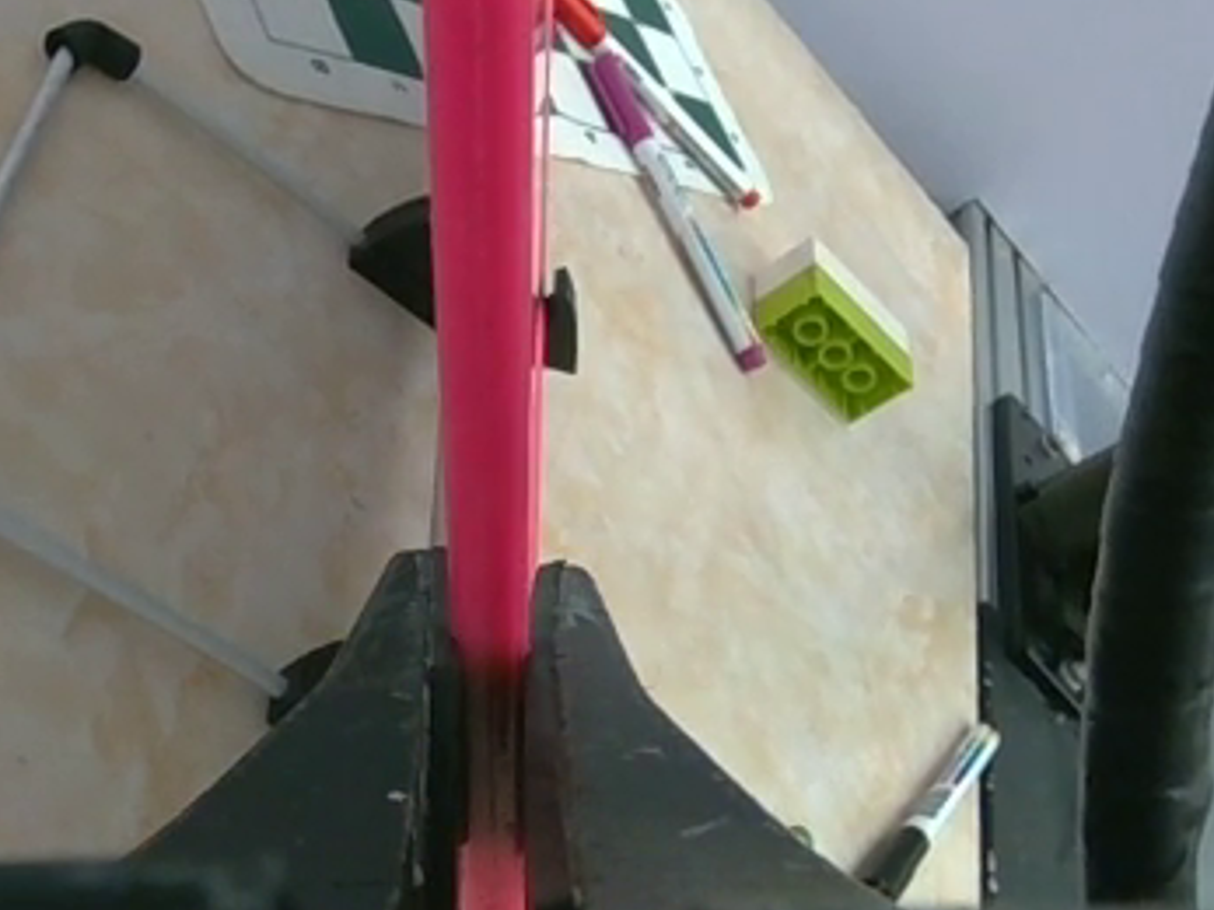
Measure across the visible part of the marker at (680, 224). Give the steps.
Actual size ≈ 14.2 cm
Endpoints: (595, 51), (751, 368)
Apparent size = √((751 - 595)² + (368 - 51)²) = 353 px
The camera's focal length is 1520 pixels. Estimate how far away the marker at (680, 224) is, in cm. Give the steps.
Distance = focal length × actual size / apparent size = 1520 × 14.2 / 353 = 61.1 cm
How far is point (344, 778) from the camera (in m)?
0.087
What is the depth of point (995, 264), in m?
0.915
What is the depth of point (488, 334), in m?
0.096
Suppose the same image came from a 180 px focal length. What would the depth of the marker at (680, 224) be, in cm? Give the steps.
Distance = focal length × actual size / apparent size = 180 × 14.2 / 353 = 7.2 cm
